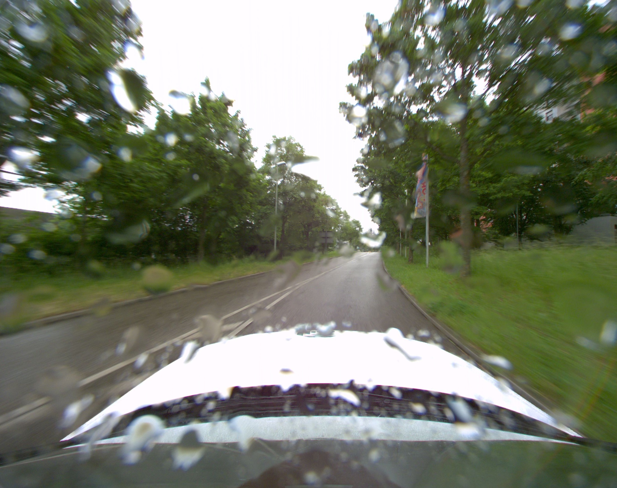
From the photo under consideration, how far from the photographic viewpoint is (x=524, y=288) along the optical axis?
574 centimetres

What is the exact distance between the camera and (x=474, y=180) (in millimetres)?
14295

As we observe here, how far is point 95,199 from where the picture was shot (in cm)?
1491

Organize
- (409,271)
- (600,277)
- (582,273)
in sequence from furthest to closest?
1. (409,271)
2. (582,273)
3. (600,277)

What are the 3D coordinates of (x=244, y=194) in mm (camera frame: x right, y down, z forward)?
(-3968, -2779, 13398)

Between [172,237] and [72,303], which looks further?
[172,237]

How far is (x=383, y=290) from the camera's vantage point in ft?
25.0

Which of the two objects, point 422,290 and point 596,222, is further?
point 596,222

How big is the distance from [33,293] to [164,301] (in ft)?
10.1

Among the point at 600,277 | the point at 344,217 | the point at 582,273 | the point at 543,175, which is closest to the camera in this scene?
the point at 600,277

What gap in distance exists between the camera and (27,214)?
968 inches

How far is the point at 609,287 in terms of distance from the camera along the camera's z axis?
4.58 m

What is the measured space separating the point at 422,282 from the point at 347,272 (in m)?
5.81

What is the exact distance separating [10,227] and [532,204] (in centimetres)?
4181

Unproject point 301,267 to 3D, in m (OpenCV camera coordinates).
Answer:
(-0.87, 1.94, 18.49)

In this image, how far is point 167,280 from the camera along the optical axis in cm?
898

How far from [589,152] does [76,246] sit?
2209 cm

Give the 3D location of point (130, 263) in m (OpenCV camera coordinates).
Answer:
(-13.42, 1.50, 16.99)

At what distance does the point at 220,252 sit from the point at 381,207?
21.8 m

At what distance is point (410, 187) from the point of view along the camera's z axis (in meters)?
16.8

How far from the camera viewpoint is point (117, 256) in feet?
52.2

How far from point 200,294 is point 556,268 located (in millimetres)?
9539

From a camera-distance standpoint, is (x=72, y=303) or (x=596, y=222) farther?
(x=596, y=222)
